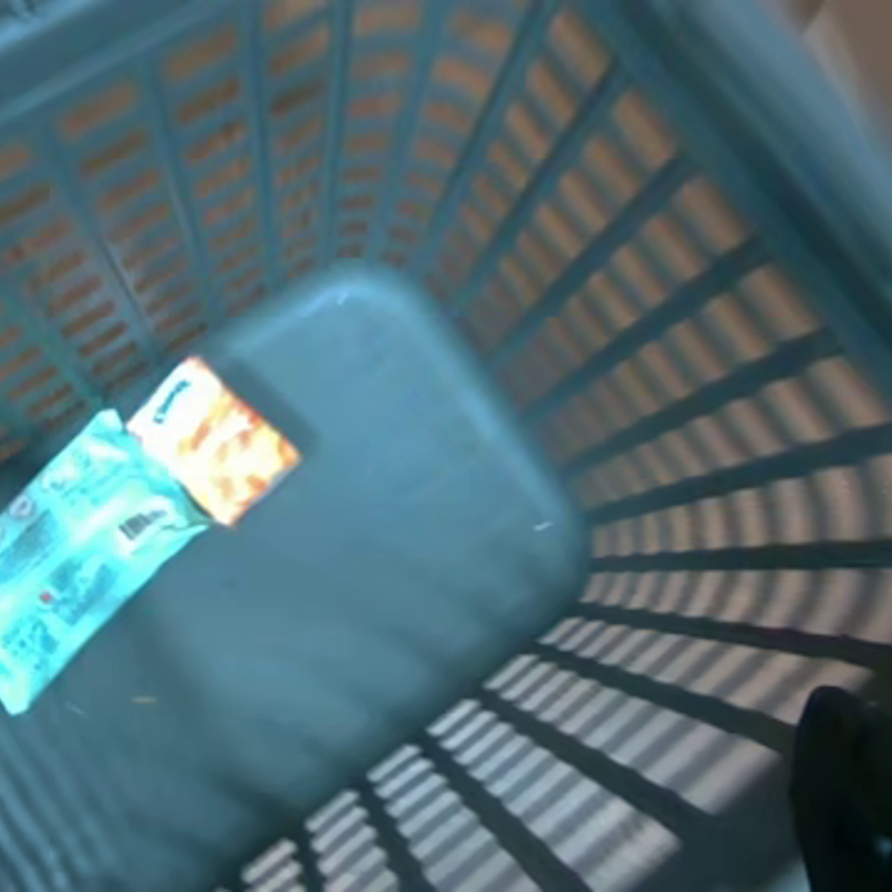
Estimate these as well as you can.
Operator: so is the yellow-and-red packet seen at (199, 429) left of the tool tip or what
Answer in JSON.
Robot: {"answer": true}
